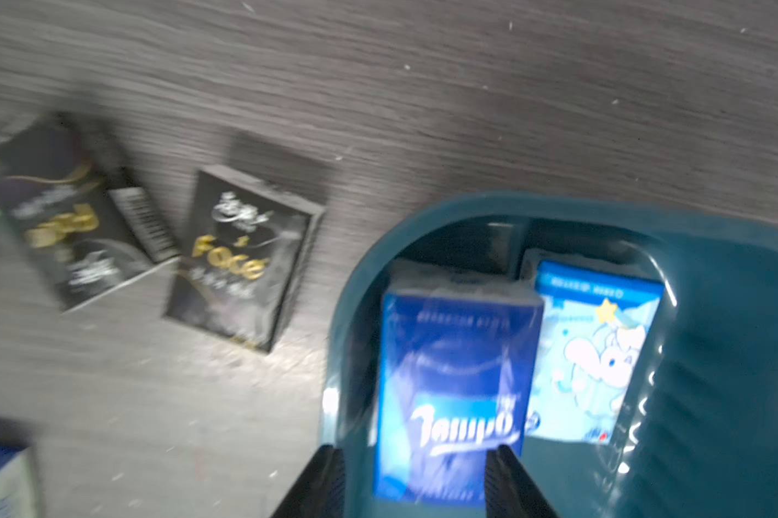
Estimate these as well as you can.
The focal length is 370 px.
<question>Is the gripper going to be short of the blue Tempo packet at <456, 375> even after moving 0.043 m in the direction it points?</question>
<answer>nope</answer>
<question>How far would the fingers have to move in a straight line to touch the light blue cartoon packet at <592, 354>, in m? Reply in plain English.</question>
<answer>About 0.087 m.</answer>
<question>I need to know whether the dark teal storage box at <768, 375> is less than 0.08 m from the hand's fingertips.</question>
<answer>nope</answer>
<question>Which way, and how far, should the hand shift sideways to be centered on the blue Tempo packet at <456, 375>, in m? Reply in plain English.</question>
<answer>0.010 m to the right, approximately.</answer>
